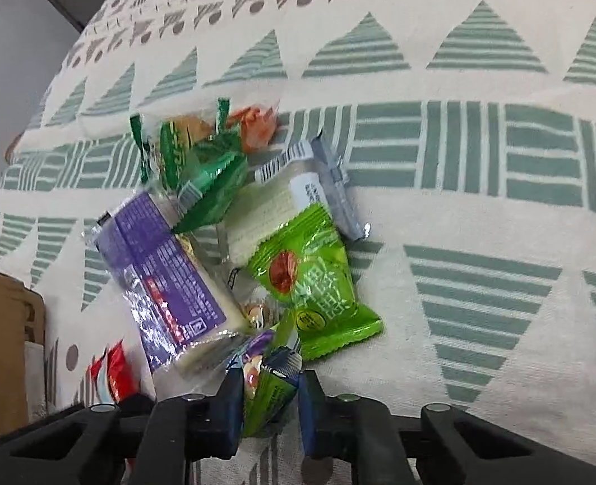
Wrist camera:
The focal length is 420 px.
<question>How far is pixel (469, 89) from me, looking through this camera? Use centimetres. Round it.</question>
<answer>20 cm</answer>
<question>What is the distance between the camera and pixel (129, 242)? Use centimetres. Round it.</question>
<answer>19 cm</answer>
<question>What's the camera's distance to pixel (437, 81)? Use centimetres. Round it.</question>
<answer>21 cm</answer>
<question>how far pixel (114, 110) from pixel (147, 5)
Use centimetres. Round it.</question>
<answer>18 cm</answer>
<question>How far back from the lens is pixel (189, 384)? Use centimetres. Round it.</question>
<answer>16 cm</answer>
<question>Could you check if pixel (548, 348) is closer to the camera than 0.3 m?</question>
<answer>Yes</answer>
